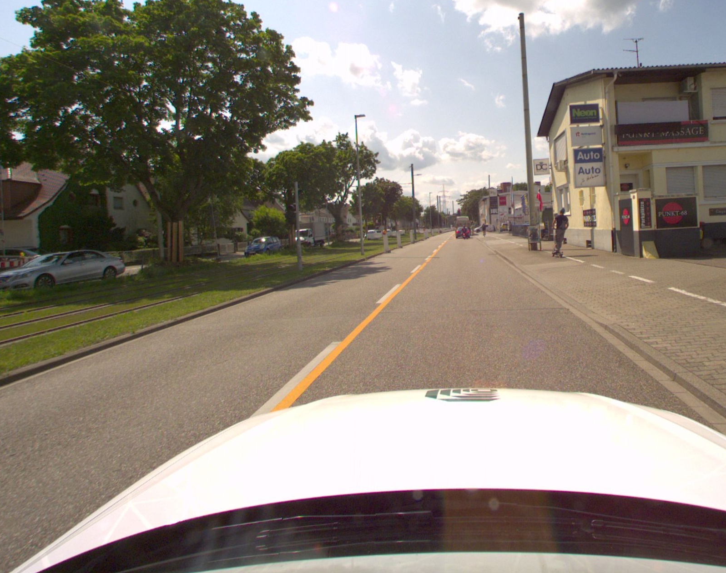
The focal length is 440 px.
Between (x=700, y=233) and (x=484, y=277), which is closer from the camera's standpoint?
(x=484, y=277)

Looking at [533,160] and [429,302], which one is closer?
[429,302]

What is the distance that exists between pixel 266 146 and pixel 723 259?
2644 cm

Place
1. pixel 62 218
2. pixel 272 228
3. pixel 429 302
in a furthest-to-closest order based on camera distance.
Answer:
1. pixel 272 228
2. pixel 62 218
3. pixel 429 302

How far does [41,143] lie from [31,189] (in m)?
18.2

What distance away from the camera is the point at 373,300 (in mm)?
9320

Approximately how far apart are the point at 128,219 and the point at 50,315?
115ft

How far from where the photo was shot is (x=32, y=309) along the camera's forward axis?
12.8 meters

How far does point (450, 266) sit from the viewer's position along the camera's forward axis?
1646 centimetres

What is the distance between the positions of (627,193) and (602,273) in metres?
6.05

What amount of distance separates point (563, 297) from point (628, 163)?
11.4 meters

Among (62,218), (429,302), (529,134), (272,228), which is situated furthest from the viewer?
(272,228)

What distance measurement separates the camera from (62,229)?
123ft

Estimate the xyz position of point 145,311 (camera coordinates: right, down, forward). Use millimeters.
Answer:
(-4526, 428, 10970)

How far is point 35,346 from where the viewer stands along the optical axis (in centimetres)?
798

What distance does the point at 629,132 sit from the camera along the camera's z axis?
14.6 meters

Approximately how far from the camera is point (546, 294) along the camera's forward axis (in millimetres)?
8779

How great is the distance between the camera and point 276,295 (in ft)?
39.1

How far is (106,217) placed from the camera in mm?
40806

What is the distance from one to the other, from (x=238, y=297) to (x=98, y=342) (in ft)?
13.0

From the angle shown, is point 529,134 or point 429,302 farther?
point 529,134

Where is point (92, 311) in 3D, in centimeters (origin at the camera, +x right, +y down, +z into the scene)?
(-601, 46, 1189)

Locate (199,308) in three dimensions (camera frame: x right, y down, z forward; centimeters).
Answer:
(-325, 38, 1031)
